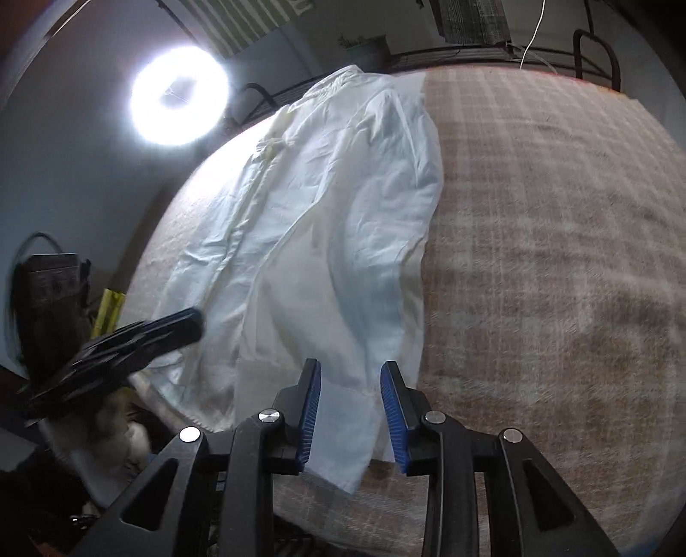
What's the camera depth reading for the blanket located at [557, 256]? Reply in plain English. The z-distance from the camera to the blanket located at [557, 256] is 13.6 centimeters.
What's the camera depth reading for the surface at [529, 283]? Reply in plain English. The z-distance from the camera to the surface at [529, 283] is 13.9 centimeters.
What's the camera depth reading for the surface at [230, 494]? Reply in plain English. The z-distance from the camera to the surface at [230, 494] is 4.3 centimeters.
